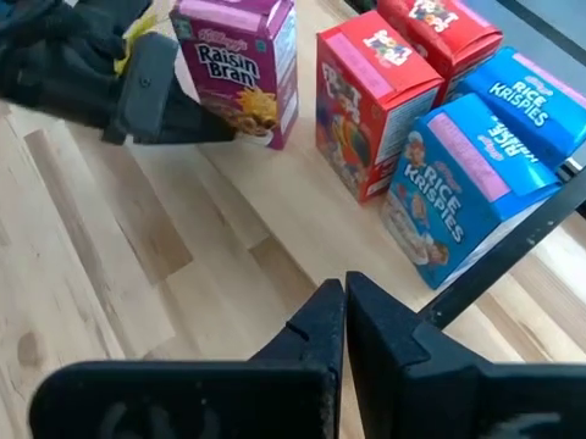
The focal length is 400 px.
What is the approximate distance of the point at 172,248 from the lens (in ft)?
1.21

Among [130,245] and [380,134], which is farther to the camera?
[130,245]

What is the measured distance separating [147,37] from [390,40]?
138mm

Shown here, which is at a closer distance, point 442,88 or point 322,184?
point 442,88

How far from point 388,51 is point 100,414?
242 mm

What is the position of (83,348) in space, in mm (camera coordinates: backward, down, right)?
(-334, 107, -174)

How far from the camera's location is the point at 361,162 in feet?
0.93

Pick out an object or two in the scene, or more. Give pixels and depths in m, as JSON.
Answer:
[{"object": "purple Raisin Bran box", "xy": [239, 61], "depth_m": 0.267}]

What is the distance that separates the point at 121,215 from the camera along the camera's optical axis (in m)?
0.39

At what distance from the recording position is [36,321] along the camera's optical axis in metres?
0.35

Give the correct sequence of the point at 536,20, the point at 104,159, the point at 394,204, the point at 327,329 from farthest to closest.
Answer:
the point at 536,20 → the point at 104,159 → the point at 394,204 → the point at 327,329

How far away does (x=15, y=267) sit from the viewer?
368mm

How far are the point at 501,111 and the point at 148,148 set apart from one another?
0.34 m

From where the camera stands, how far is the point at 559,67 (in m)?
1.57

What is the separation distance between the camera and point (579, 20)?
1674mm

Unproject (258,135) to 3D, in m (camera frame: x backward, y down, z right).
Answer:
(-0.343, -0.072, -0.029)

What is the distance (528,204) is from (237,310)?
0.24 meters

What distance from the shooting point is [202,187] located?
1.299ft
